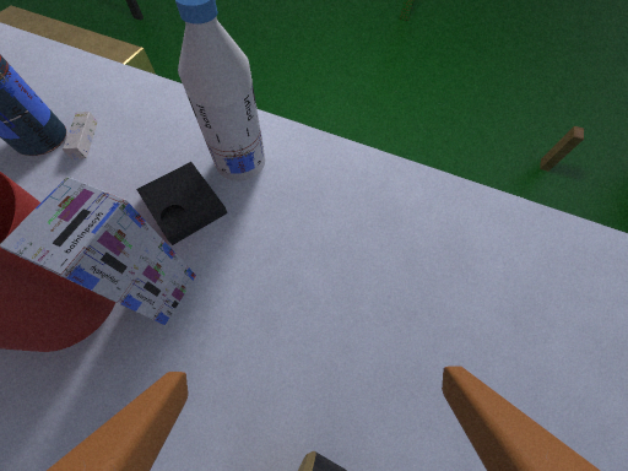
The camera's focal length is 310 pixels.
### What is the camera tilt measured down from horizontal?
63°

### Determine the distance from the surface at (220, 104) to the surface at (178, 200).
5.1 inches

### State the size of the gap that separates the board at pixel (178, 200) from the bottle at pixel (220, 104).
0.9 inches

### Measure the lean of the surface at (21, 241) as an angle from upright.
90°

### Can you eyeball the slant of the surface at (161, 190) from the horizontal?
0°

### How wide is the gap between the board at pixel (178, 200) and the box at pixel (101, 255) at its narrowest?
0.8 inches

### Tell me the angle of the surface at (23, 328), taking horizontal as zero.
87°

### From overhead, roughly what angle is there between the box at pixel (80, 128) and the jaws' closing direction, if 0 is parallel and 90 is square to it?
85°

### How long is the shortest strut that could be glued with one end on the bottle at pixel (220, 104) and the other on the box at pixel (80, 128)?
6.7 inches

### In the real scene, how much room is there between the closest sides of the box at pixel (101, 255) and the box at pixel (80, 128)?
7.6 inches

